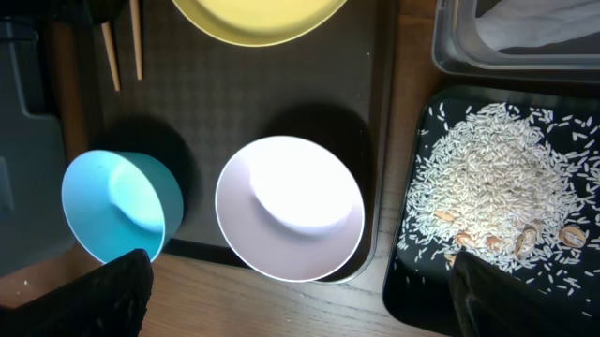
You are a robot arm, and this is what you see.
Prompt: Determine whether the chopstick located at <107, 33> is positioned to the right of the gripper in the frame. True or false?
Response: false

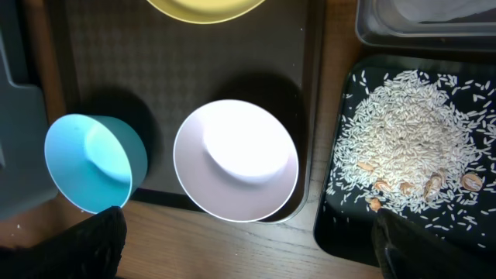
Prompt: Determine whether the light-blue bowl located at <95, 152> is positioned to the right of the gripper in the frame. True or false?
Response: false

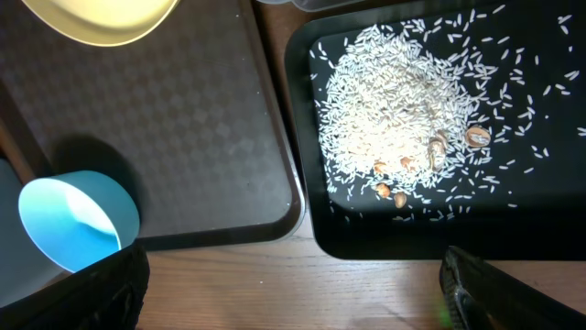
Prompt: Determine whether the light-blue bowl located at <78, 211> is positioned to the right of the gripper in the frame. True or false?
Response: false

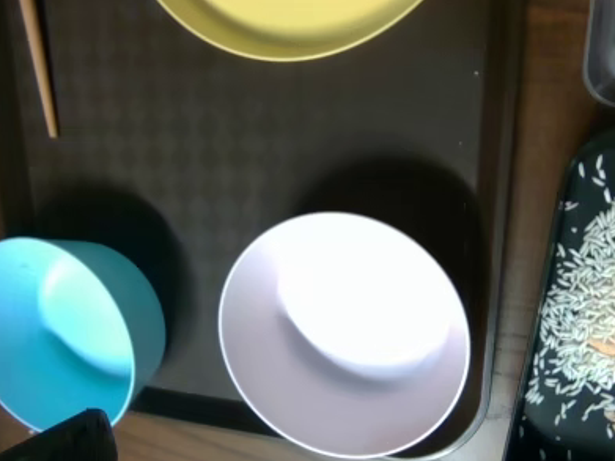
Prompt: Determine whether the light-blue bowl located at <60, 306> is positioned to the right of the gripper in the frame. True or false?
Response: false

